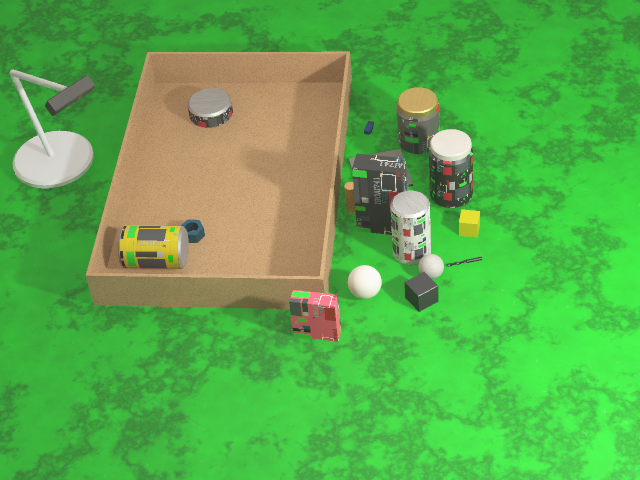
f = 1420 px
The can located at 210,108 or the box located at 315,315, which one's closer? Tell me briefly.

Going with the box.

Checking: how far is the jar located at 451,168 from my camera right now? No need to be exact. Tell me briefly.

2.5 metres or so.

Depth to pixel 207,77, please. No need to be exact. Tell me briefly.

2.8 metres or so.

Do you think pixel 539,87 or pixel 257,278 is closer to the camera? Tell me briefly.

Looks like pixel 257,278.

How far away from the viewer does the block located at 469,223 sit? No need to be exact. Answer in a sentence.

I'd estimate 2.5 metres.

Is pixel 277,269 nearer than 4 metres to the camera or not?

Yep.

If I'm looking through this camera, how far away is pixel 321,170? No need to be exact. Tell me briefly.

Depth: 2.6 metres.

